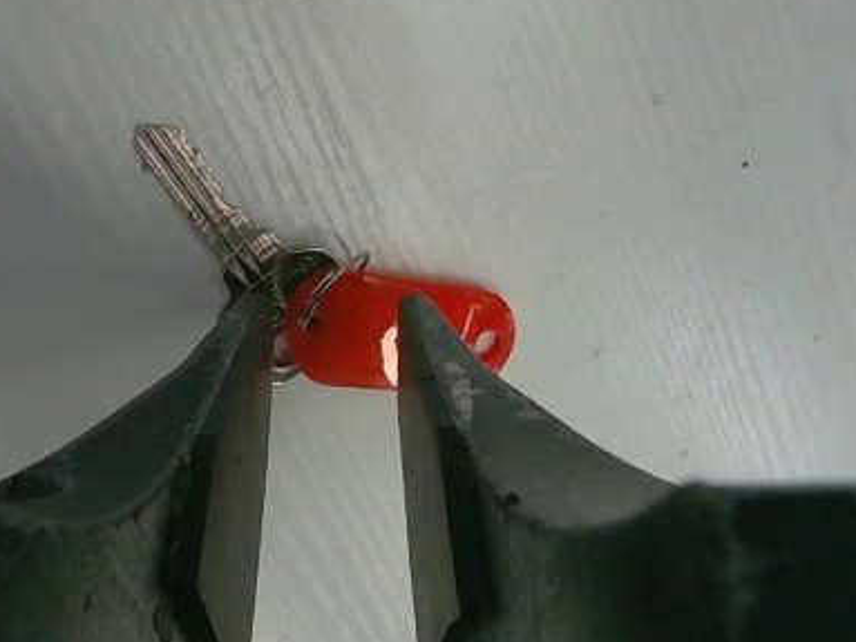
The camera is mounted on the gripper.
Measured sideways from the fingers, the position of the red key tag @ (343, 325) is 0.2 cm to the right.
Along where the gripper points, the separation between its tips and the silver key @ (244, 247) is 0.9 cm.
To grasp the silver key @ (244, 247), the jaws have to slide left.
